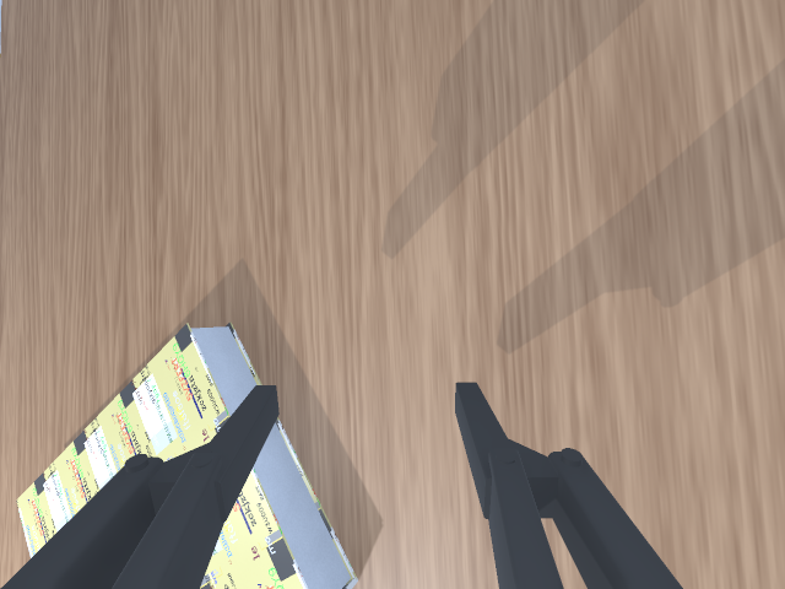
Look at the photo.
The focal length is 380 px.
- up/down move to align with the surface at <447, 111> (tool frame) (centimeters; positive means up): 9.7
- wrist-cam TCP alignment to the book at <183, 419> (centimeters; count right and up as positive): [-8.8, -3.6]
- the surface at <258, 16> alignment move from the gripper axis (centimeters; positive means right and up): [-6.2, 15.3]
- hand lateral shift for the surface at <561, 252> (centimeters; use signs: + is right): 6.7
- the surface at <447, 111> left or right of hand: right
